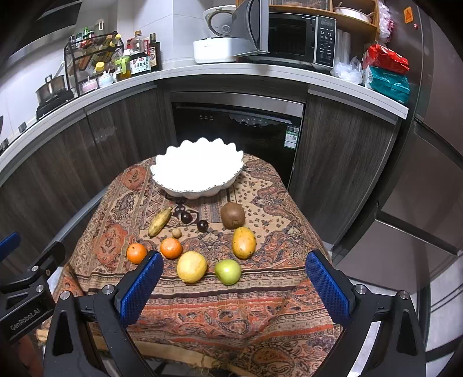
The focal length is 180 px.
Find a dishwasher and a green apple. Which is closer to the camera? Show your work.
Dishwasher: pixel (237, 130), depth: about 68.1 cm
Green apple: pixel (227, 271), depth: about 29.9 cm
Compare the depths: 29.9 < 68.1
Closer to the camera: green apple
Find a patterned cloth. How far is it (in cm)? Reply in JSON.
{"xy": [275, 203], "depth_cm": 48.0}
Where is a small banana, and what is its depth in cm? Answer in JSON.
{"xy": [160, 221], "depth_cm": 40.8}
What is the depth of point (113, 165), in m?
0.623
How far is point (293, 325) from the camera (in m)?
0.218
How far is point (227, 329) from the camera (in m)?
0.252
